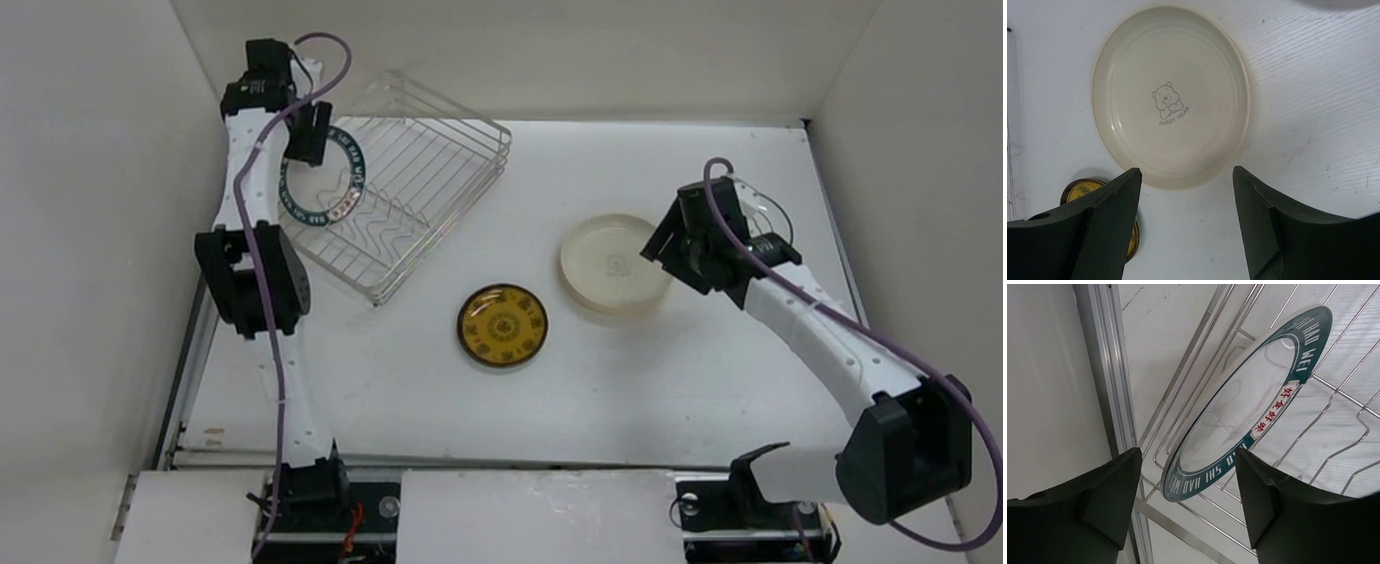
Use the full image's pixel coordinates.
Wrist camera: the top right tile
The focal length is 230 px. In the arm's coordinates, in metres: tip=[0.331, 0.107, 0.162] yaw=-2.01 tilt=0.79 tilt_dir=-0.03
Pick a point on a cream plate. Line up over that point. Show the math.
Cream plate: pixel (1170, 96)
Going straight down, the gripper lands at: (1229, 141)
Gap right in the image: about -0.074 m
Gap up in the image: about 0.051 m
Image right, in the arm's axes = (cos(yaw), sin(yaw)) = (cos(-2.01), sin(-2.01)) = (-0.425, -0.905)
Image up, in the arm's axes = (-sin(yaw), cos(yaw)) = (0.905, -0.425)
Move = gap right * image right + gap up * image up = -0.074 * (-0.425, -0.905) + 0.051 * (0.905, -0.425) = (0.078, 0.045) m
Target = tip + move = (0.331, 0.107) + (0.078, 0.045) = (0.409, 0.152) m
Distance to move = sqrt(0.078^2 + 0.045^2) = 0.090 m
Already lined up (within 0.02 m)? 0.090 >= 0.02, so no
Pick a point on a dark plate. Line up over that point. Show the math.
Dark plate: pixel (1078, 188)
Going straight down, the gripper lands at: (1229, 141)
Gap right in the image: about -0.241 m
Gap up in the image: about -0.086 m
Image right, in the arm's axes = (cos(yaw), sin(yaw)) = (cos(-2.01), sin(-2.01)) = (-0.425, -0.905)
Image up, in the arm's axes = (-sin(yaw), cos(yaw)) = (0.905, -0.425)
Move = gap right * image right + gap up * image up = -0.241 * (-0.425, -0.905) + (-0.086) * (0.905, -0.425) = (0.025, 0.255) m
Target = tip + move = (0.331, 0.107) + (0.025, 0.255) = (0.356, 0.362) m
Distance to move = sqrt(0.025^2 + 0.255^2) = 0.256 m
Already lined up (within 0.02 m)? 0.256 >= 0.02, so no
